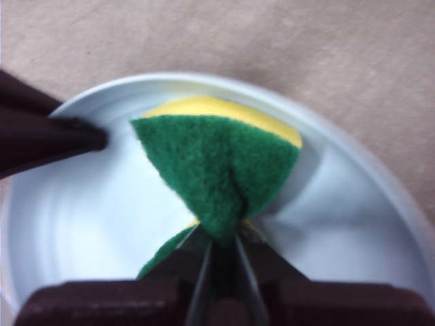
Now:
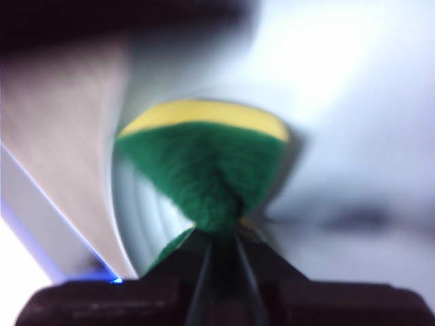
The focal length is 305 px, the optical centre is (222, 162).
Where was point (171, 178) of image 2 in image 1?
moved
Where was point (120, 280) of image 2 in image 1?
on the gripper
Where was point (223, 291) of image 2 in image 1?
on the gripper
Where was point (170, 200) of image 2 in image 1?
moved
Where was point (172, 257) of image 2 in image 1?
on the gripper
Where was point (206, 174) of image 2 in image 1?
moved
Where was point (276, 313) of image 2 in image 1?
on the gripper
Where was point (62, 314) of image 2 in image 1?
on the gripper
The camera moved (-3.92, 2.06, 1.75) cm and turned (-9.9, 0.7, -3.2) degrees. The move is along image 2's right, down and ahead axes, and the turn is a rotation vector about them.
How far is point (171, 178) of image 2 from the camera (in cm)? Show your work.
In image 1: it moved, so can't triangulate
Estimated depth ≈ 13.0 cm
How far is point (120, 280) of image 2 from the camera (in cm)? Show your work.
In image 1: it moves with the camera, so can't triangulate
Estimated depth ≈ 5.9 cm
